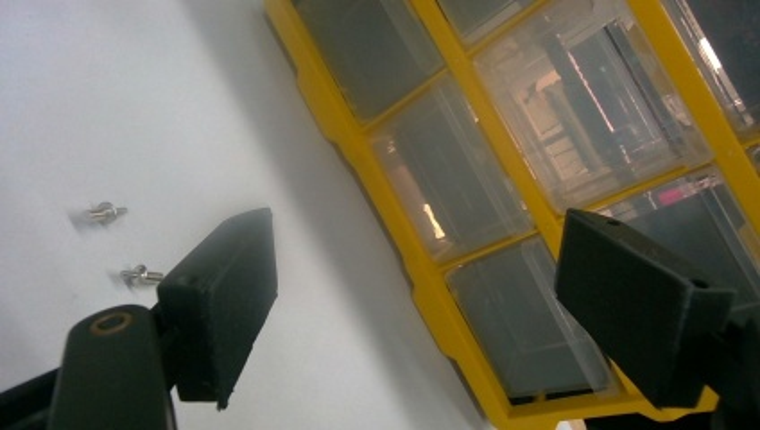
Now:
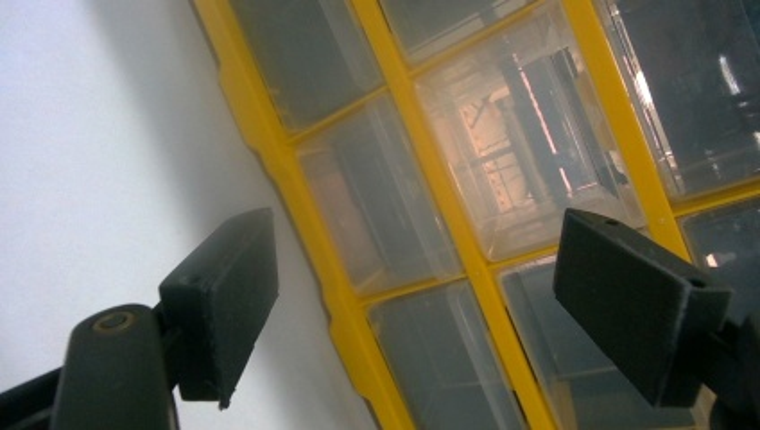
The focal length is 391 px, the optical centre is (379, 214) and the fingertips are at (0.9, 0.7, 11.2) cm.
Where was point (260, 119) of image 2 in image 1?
[336, 113]
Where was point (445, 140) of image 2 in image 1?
[507, 112]
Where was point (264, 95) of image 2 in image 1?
[337, 93]
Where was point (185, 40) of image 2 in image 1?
[268, 55]
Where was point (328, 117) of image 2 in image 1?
[397, 103]
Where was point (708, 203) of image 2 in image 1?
out of view
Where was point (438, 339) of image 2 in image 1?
[517, 295]
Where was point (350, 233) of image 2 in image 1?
[425, 207]
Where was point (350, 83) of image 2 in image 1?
[414, 68]
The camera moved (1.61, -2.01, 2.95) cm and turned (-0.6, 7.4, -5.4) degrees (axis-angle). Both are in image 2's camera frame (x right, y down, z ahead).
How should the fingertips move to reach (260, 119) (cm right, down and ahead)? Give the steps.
In image 1: (336, 113)
Lens distortion: small
Without the rotation = (336, 113) rotated by (0.6, -7.4, 5.4) degrees = (294, 100)
Disparity in x = 294 - 260 = 34 px
Pixels from centre = 294 - 379 = -85 px
Depth = (focal length · move right - pixels from centre · move ahead) / disparity = (391 · 1.61 - (-85) · 2.95) / 34 = (629.51 - (-250.75)) / 34 = 880.26 / 34 = 25.9 cm
Right of the camera = (x - centre x) · depth / focal length = (260 - 379) · 25.9 / 391 = -7.9 cm
Down from the camera = (y - centre y) · depth / focal length = (119 - 214) · 25.9 / 391 = -6.3 cm
From the fingertips = (right, down, depth) - fingertips = (-7.9, -6.3, 25.9) - (0.9, 0.7, 11.2) = (-8.8, -7.0, 14.7) cm
Between the fingers? no
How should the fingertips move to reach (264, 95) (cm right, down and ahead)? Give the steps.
In image 1: (337, 93)
Lens distortion: small
Without the rotation = (337, 93) rotated by (0.6, -7.4, 5.4) degrees = (297, 80)
Disparity in x = 297 - 264 = 33 px
Pixels from centre = 297 - 379 = -82 px
Depth = (focal length · move right - pixels from centre · move ahead) / disparity = (391 · 1.61 - (-82) · 2.95) / 33 = (629.51 - (-241.9)) / 33 = 871.41 / 33 = 26.4 cm
Right of the camera = (x - centre x) · depth / focal length = (264 - 379) · 26.4 / 391 = -7.8 cm
Down from the camera = (y - centre y) · depth / focal length = (95 - 214) · 26.4 / 391 = -8.0 cm
From the fingertips = (right, down, depth) - fingertips = (-7.8, -8.0, 26.4) - (0.9, 0.7, 11.2) = (-8.7, -8.7, 15.2) cm
Between the fingers? no
